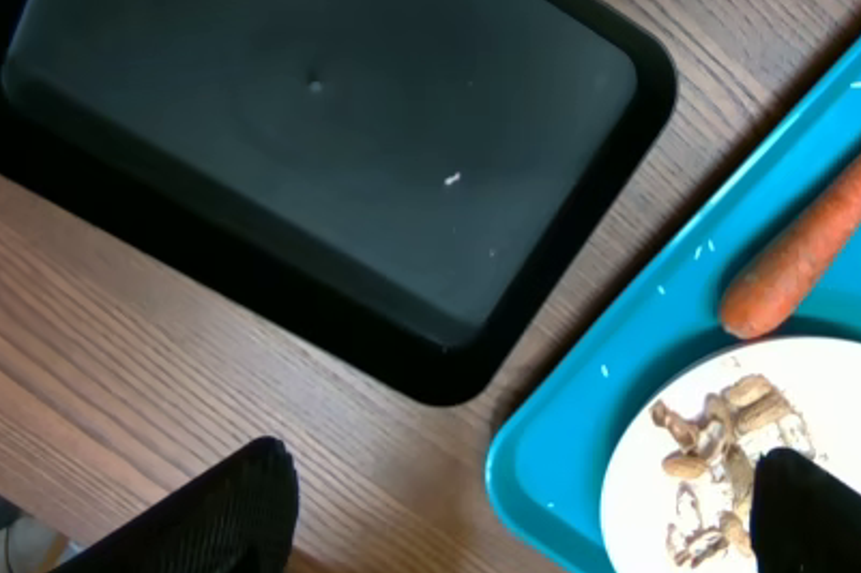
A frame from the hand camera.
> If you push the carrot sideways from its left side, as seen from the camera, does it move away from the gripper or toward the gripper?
away from the gripper
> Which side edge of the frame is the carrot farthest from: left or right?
left
